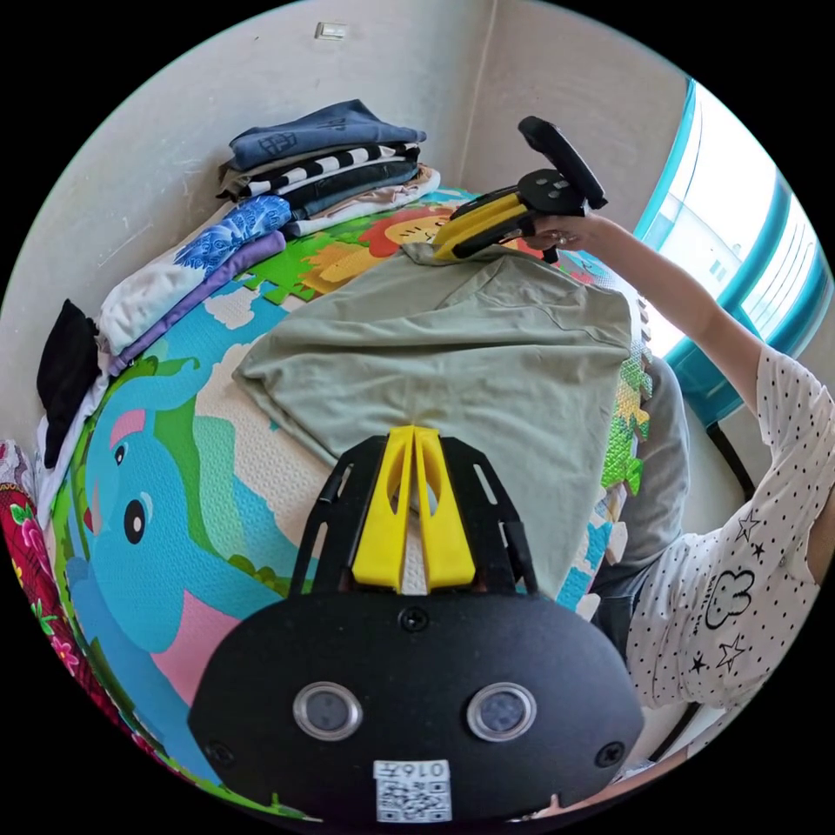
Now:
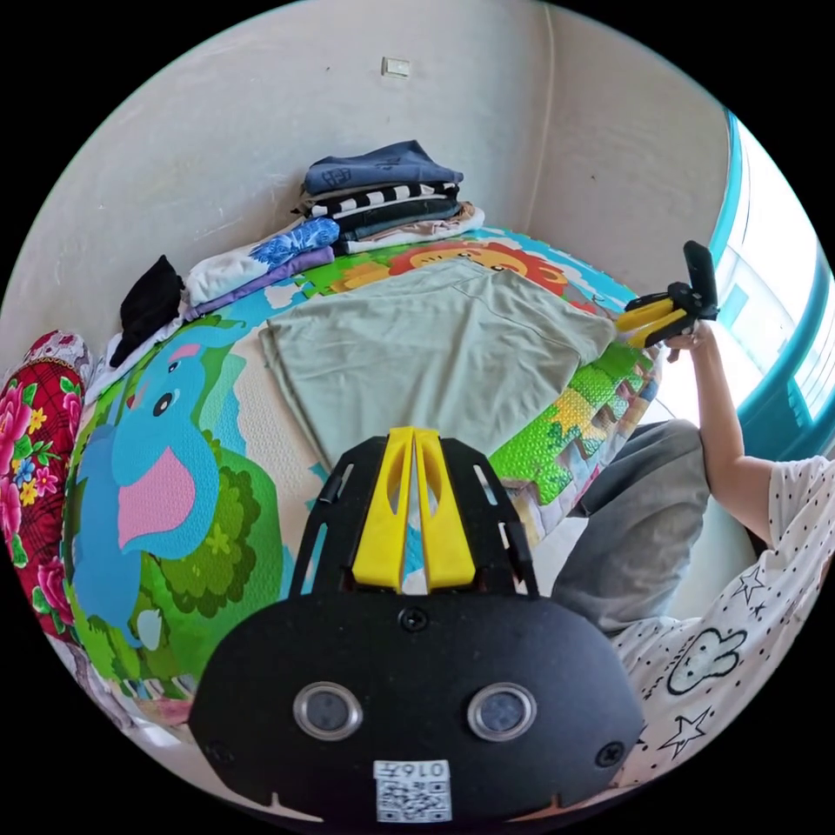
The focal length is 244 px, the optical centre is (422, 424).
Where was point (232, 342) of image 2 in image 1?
[192, 395]
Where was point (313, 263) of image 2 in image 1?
[260, 256]
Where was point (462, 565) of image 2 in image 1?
on the gripper
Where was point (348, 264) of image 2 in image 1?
[306, 250]
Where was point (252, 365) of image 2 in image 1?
[248, 430]
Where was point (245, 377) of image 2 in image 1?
[246, 452]
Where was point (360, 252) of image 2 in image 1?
[314, 233]
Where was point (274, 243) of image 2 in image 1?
[208, 239]
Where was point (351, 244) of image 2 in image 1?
[302, 224]
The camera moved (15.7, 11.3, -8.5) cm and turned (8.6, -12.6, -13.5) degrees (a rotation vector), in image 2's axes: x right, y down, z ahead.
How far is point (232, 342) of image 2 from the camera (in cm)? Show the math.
Same point in image 1: (192, 395)
Lens distortion: too large to triangulate
Depth by eye: about 42.1 cm
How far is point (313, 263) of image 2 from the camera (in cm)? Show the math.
Same point in image 1: (260, 256)
Lens distortion: too large to triangulate
Depth by eye: about 60.7 cm
